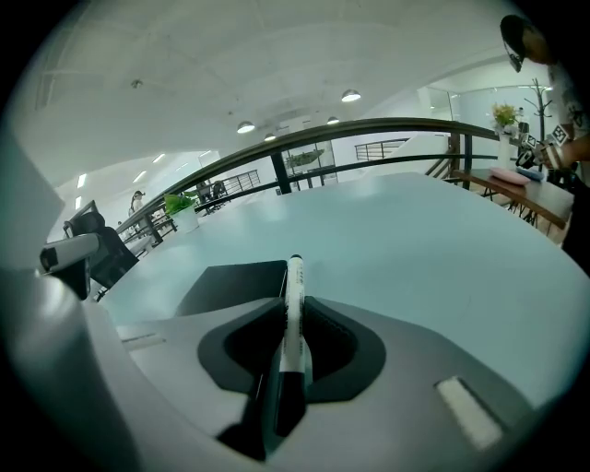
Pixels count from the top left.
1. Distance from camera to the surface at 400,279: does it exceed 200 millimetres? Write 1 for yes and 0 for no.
0
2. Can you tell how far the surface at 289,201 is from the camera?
around 49.9 centimetres
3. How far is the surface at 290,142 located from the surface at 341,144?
around 718.7 centimetres
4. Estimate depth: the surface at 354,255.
around 18.2 centimetres
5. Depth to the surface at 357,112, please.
around 425.0 centimetres
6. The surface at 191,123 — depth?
around 275.1 centimetres
